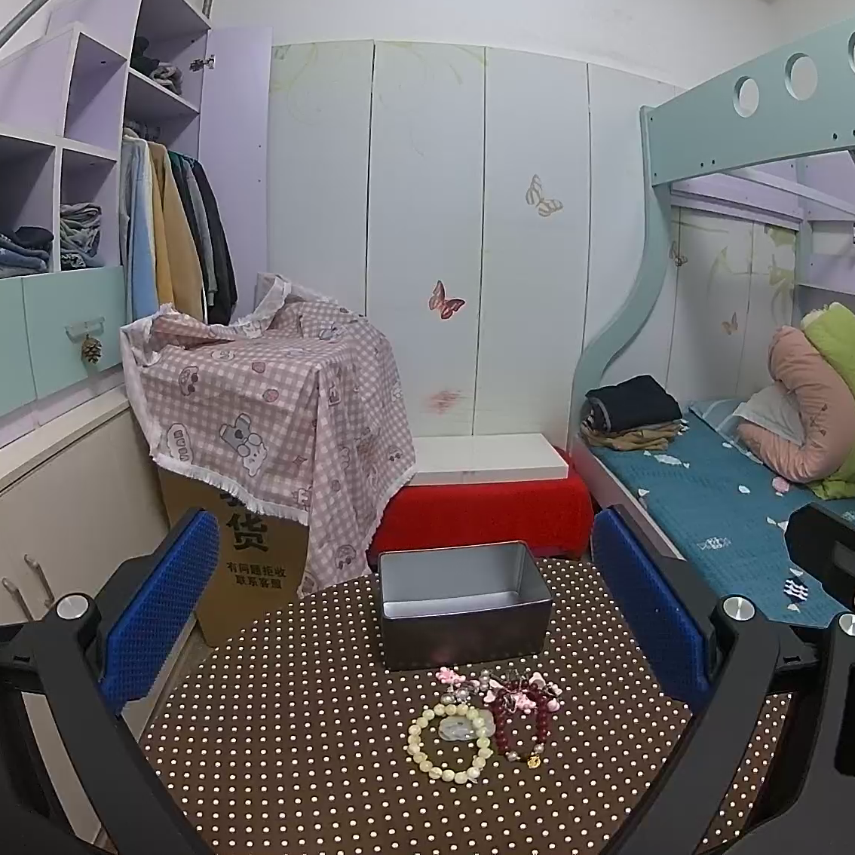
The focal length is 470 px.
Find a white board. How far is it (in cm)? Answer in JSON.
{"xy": [426, 135], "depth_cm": 148.6}
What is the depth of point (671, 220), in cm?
154.8
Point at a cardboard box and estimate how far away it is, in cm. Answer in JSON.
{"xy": [262, 553], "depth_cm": 103.3}
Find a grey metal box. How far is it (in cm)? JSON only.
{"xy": [426, 621], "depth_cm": 33.7}
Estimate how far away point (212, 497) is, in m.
1.001
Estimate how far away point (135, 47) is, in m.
0.942
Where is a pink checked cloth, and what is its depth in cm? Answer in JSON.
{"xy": [279, 407], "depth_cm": 89.2}
